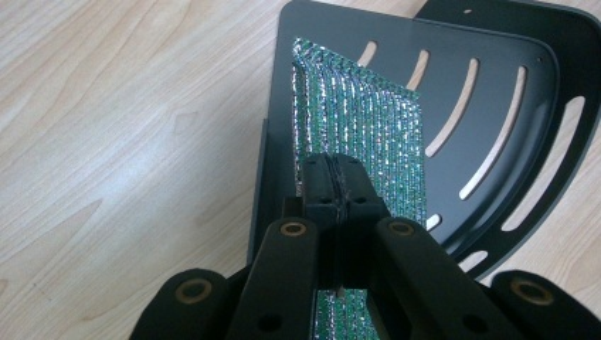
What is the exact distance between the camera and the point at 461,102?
230 millimetres

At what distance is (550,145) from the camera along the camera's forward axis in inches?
8.79

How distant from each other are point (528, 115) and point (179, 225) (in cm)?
26.9

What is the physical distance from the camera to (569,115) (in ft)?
0.788

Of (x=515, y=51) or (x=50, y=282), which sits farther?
(x=515, y=51)

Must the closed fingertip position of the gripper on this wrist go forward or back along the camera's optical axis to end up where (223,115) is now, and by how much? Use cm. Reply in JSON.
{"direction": "forward", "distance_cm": 9.9}

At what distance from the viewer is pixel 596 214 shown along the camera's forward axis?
23.6 centimetres

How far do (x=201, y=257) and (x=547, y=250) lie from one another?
0.830 feet

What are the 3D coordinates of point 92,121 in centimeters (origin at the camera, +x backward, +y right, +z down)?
(-20.1, -13.6, -3.2)

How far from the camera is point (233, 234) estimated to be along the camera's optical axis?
206mm

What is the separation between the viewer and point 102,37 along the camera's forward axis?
0.674 ft

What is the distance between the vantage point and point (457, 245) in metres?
0.219

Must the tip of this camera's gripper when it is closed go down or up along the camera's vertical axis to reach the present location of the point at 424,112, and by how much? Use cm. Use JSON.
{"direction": "up", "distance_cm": 4.9}

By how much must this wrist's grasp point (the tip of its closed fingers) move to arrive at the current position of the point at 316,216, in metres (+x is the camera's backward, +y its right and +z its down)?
(0.031, -0.006, 0.006)

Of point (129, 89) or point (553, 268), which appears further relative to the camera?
point (553, 268)

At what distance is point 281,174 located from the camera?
0.210 meters

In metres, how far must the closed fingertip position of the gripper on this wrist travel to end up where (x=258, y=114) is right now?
0.118

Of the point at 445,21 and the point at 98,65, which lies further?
the point at 445,21

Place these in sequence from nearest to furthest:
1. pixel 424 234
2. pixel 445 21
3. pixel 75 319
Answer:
pixel 424 234 < pixel 75 319 < pixel 445 21

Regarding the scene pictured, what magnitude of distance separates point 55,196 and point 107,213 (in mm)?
34

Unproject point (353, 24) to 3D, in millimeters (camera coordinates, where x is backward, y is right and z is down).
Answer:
(-223, 40, -105)

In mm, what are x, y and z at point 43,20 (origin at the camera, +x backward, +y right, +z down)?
(-202, -170, -99)

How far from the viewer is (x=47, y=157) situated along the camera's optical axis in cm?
19.7

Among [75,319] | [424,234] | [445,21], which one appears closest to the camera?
[424,234]

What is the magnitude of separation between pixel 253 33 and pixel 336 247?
18.4 cm

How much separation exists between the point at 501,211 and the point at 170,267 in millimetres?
234

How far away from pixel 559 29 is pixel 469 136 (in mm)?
101
